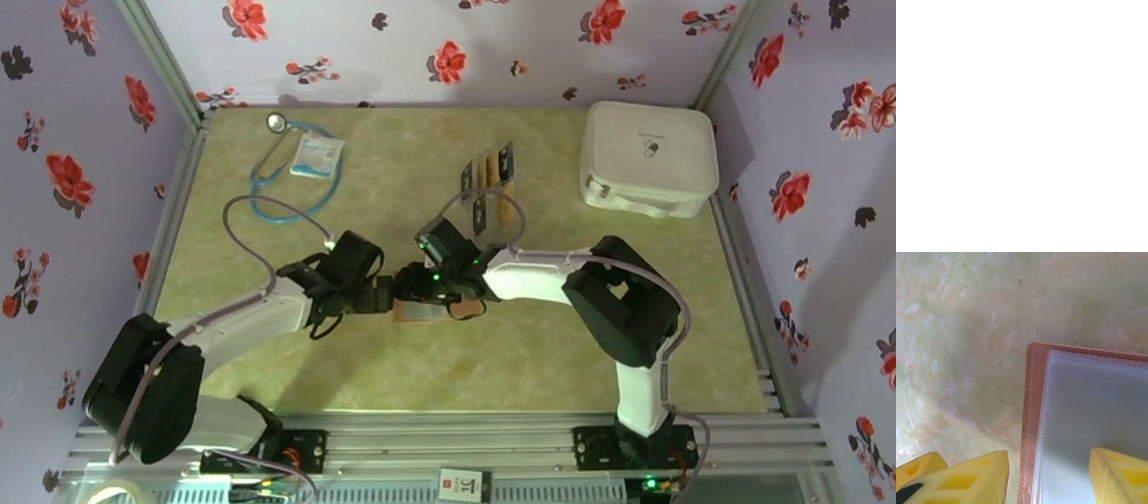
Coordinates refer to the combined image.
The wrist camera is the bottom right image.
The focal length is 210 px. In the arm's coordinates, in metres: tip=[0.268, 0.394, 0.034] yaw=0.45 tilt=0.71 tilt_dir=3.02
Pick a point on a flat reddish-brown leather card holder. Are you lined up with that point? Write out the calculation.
Flat reddish-brown leather card holder: at (1033, 420)
Where the gripper would land if lowered straight down: (1068, 446)
Offset right in the picture ≈ -0.024 m
Offset up in the picture ≈ 0.010 m
Picture right, in the arm's axes = (cos(yaw), sin(yaw)) = (cos(0.45), sin(0.45)) = (0.900, 0.435)
Picture up, in the arm's axes = (-sin(yaw), cos(yaw)) = (-0.435, 0.900)
Move = offset right × picture right + offset up × picture up = -0.024 × (0.900, 0.435) + 0.010 × (-0.435, 0.900) = (-0.026, -0.001) m
Target = tip + move = (0.268, 0.394) + (-0.026, -0.001) = (0.242, 0.393) m
Distance to move = √((-0.026)² + (-0.001)²) = 0.026 m
Lined up (within 0.02 m)? 0.026 ≥ 0.02, so no
